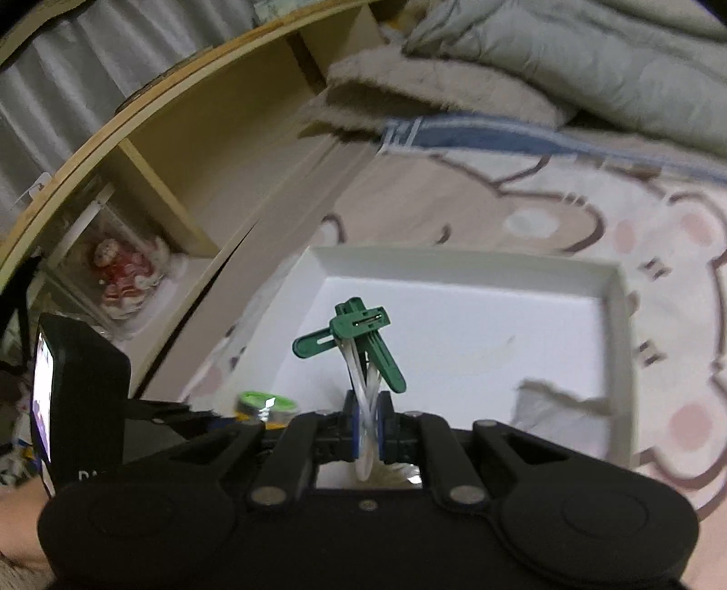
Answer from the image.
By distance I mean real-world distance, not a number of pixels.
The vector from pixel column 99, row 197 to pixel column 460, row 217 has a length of 52.3 centimeters.
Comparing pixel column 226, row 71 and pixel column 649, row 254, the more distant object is pixel column 226, row 71.
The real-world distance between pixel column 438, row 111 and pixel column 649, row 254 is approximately 39.0 centimeters.
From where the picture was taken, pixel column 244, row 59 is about 63.7 centimeters away.
